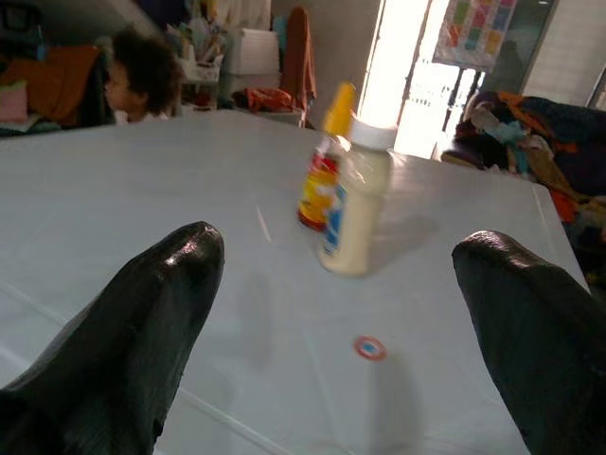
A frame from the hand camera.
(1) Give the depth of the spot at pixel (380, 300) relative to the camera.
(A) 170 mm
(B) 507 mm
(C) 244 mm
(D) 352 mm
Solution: D
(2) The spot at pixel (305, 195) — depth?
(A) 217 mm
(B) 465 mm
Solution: B
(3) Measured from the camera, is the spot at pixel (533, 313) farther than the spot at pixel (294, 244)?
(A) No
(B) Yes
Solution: A
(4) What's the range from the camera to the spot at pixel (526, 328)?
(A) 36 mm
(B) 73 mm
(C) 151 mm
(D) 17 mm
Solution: B
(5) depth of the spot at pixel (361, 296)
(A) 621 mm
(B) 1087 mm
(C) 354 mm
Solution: C
